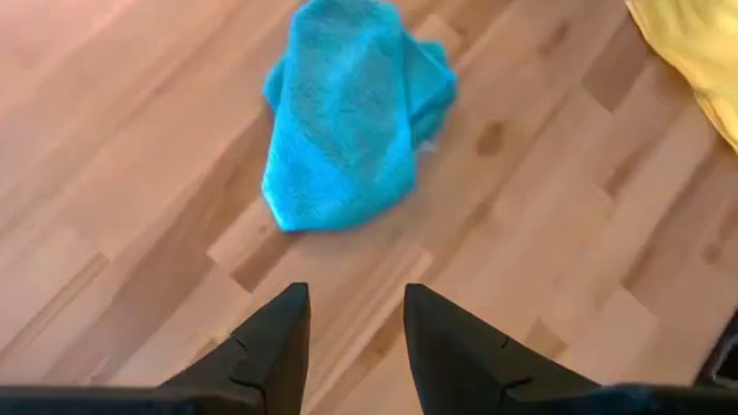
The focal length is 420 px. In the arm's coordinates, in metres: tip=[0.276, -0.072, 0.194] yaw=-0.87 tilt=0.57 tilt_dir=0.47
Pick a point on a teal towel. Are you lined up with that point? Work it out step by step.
Teal towel: at (360, 92)
Spot straight below the gripper: (297, 315)
Error right in the image ≈ 0.043 m
Error up in the image ≈ 0.164 m
Image right, in the arm's axes = (cos(yaw), sin(yaw)) = (cos(-0.87), sin(-0.87)) = (0.645, -0.764)
Image up, in the arm's axes = (-sin(yaw), cos(yaw)) = (0.764, 0.645)
Move = error right · image right + error up · image up = 0.043 · (0.645, -0.764) + 0.164 · (0.764, 0.645) = (0.153, 0.073) m
Target = tip + move = (0.276, -0.072) + (0.153, 0.073) = (0.429, 0.001) m
Distance to move = √(0.153² + 0.073²) = 0.170 m
Lined up (within 0.02 m)? 0.170 ≥ 0.02, so no
